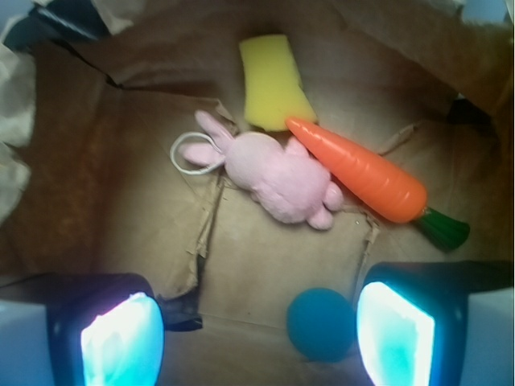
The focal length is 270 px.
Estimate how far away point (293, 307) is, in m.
0.158
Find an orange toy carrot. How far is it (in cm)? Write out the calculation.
Location: (392, 192)
Edge pixels: (286, 122), (464, 241)
Apparent size = sqrt((464 - 286)**2 + (241 - 122)**2) = 214 px
Real size ~ 12.7 cm
Depth = focal length * real size / apparent size = 270 * 12.7 / 214 = 16.0 cm
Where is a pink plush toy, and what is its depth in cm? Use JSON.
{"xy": [283, 178], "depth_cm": 15.2}
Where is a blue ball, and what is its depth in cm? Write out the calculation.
Location: (320, 322)
Edge pixels: (321, 288), (321, 361)
Apparent size = 361 - 288 = 73 px
Real size ~ 4.0 cm
Depth = focal length * real size / apparent size = 270 * 4.0 / 73 = 14.8 cm
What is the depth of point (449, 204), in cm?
16.2
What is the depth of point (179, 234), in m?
0.188
